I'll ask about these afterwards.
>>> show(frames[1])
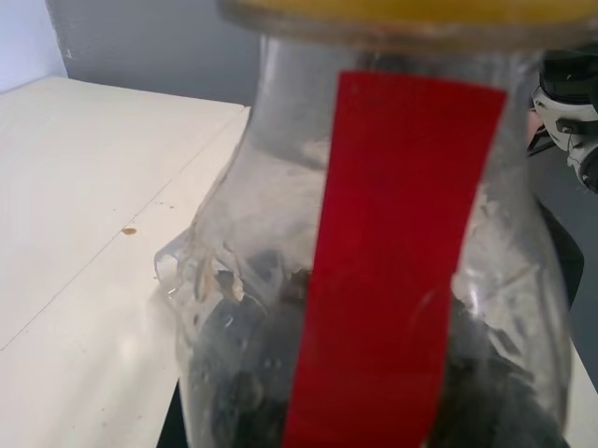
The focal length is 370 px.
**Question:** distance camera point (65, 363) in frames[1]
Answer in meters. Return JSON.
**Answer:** {"answer_m": 0.229}

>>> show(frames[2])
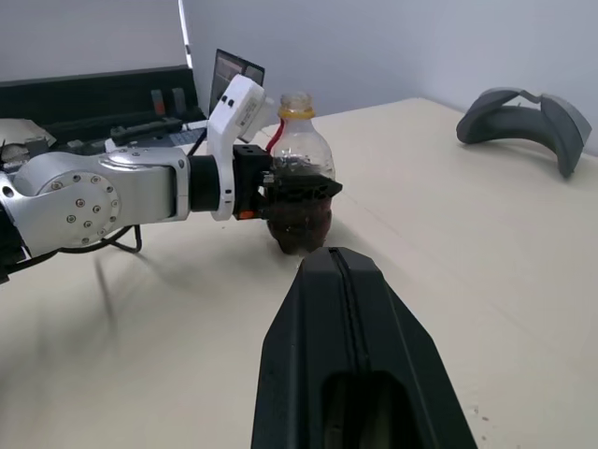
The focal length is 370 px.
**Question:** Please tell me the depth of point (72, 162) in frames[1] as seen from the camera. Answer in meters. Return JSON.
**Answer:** {"answer_m": 0.446}

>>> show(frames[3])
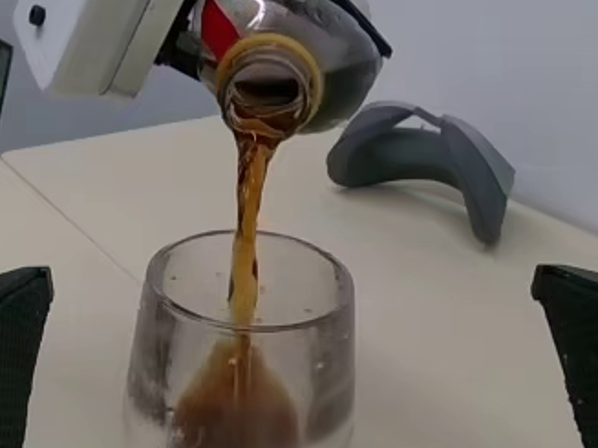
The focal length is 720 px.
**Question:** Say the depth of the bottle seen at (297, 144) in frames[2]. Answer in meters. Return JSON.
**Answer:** {"answer_m": 0.330}

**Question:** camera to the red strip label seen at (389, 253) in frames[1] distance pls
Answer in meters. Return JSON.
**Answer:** {"answer_m": 0.069}

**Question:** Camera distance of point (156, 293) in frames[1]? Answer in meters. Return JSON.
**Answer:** {"answer_m": 0.280}

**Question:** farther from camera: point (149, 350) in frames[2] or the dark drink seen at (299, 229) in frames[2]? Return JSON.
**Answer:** {"answer": "dark drink seen at (299, 229) in frames[2]"}

